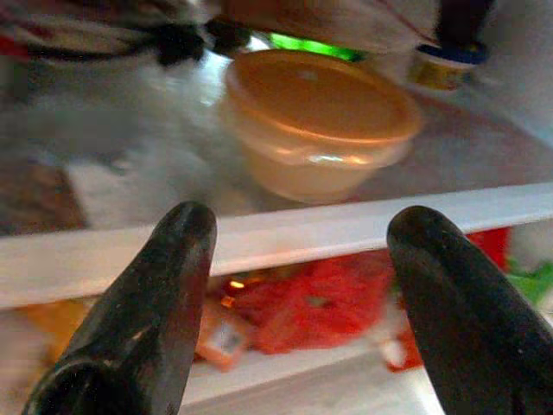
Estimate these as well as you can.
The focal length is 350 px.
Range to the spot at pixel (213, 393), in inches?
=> 14.0 in
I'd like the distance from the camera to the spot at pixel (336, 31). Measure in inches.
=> 11.7 in
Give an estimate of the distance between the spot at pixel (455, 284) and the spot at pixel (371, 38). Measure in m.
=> 0.294 m
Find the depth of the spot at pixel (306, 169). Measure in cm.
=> 21.6 cm
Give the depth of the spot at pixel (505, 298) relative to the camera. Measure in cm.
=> 6.3 cm
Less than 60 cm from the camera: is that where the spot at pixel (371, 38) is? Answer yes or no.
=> yes
